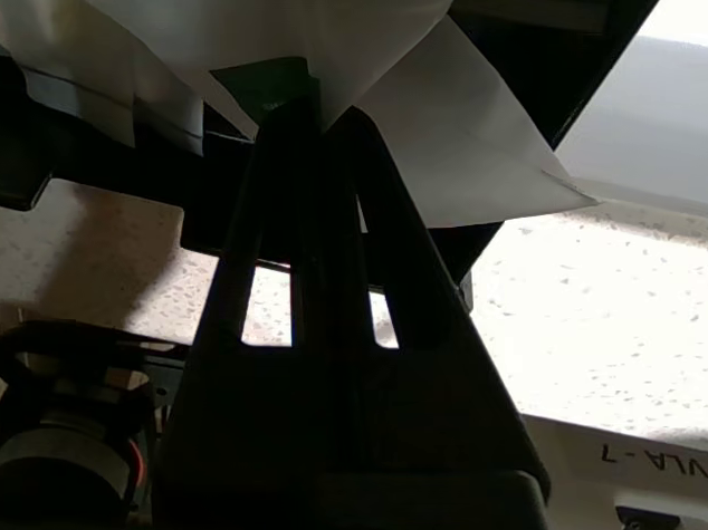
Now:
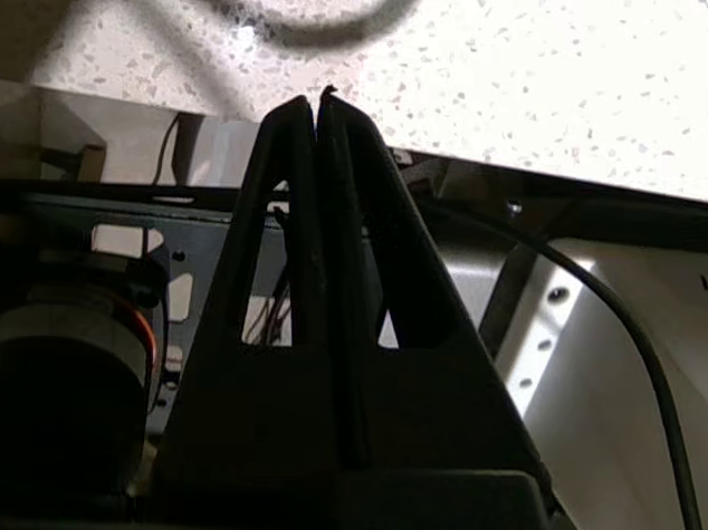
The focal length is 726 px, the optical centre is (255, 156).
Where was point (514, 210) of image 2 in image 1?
hidden
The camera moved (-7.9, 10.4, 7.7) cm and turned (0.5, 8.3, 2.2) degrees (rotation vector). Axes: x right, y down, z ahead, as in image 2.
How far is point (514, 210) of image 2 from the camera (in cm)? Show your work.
Match in image 1: hidden, so can't triangulate
Depth ≈ 37.3 cm
